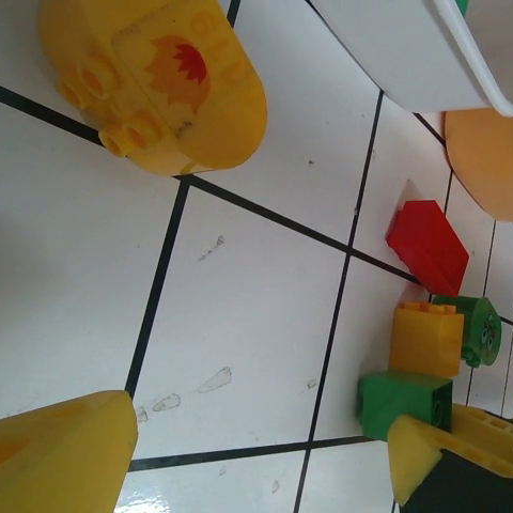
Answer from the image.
Q: If the gripper needs to retreat from the yellow lego @ (425, 330), does it go right or left from the camera's viewpoint?
A: Left
Q: If the camera turned away from the yellow lego @ (425, 330) by mistake, from which edge of the view would the yellow lego @ (425, 330) leave, left or right?
A: Right
Q: Panning which way, right or left, would bring the small red lego @ (421, 237) through the centre of the view before it exits?
A: Right
